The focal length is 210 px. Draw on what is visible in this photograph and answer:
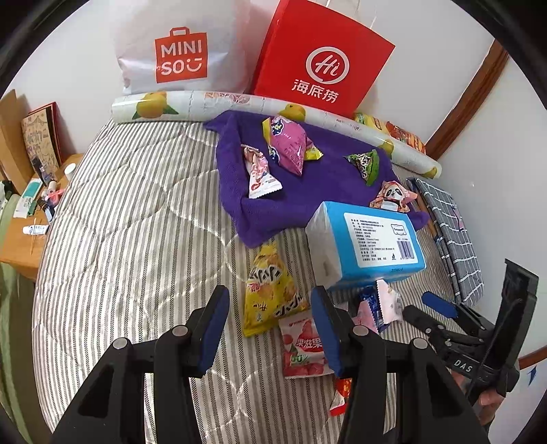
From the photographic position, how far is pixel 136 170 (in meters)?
0.240

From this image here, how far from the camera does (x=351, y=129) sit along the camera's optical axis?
1.208 ft

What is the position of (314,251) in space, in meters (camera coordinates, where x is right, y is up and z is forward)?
(0.052, -0.017, 0.239)

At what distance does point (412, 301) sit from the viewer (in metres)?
0.261

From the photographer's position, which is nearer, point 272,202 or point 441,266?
point 272,202

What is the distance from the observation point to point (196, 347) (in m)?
0.069

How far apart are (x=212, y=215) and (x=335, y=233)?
0.462 feet

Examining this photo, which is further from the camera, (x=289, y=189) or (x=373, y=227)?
(x=289, y=189)

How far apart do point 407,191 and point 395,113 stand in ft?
1.256

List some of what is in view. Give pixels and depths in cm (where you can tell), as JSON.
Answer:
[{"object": "yellow packet", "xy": [270, 294], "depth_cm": 17.4}, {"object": "wooden side table", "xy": [18, 246]}, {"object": "purple towel", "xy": [291, 202]}, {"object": "printed roll", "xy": [239, 102], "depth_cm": 29.6}, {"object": "pale pink packet", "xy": [386, 304], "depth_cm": 20.0}, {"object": "blue box", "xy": [369, 239], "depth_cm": 21.1}]

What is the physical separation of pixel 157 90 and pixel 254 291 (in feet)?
1.169

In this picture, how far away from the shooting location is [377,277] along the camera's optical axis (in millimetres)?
216

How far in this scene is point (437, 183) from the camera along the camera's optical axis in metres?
0.607

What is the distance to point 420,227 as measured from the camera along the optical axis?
1.037 ft

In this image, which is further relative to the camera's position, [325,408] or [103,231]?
[103,231]

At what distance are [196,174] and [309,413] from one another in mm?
322

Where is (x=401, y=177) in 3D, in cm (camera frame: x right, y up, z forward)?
(34.6, 15.5, 45.5)

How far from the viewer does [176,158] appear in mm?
268
